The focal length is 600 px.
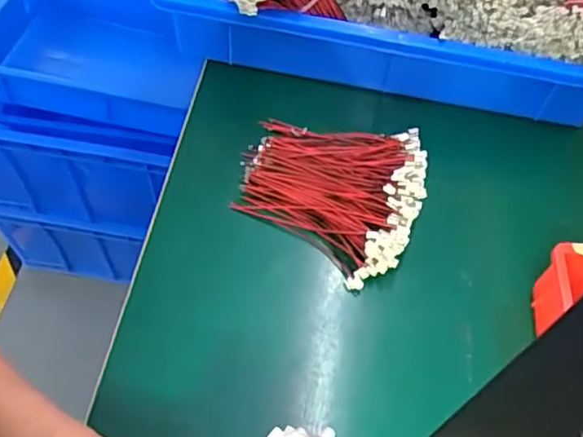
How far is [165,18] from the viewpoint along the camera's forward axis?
3.180 ft

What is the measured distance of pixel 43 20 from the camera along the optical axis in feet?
3.31

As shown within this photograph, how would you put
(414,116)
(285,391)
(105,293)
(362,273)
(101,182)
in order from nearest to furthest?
1. (285,391)
2. (362,273)
3. (414,116)
4. (101,182)
5. (105,293)

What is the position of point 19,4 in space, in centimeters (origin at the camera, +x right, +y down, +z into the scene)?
(-44.1, -34.8, 99.9)

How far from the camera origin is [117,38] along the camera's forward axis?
99.9 cm

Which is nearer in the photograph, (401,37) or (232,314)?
(232,314)

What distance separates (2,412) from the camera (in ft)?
1.13

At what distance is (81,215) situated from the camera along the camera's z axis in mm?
1048

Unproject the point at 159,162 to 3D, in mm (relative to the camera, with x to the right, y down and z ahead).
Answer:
(-187, -79, 864)

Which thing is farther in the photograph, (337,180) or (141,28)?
(141,28)

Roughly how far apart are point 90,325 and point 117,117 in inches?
20.62

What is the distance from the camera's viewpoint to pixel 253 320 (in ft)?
1.48

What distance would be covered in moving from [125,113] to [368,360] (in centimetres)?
60.8

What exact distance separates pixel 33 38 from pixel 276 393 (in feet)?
2.75

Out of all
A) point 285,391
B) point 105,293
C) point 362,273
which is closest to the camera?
point 285,391

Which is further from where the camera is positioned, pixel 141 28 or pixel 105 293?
pixel 105 293

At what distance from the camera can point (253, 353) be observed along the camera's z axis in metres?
0.43

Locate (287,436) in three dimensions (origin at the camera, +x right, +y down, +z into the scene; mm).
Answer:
(-2, 122, 335)

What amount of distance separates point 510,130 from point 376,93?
0.14 metres

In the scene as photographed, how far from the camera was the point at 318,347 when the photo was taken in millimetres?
438

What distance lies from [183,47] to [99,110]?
17.6 cm

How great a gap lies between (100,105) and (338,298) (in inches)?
22.83

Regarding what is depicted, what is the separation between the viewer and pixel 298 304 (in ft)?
1.50
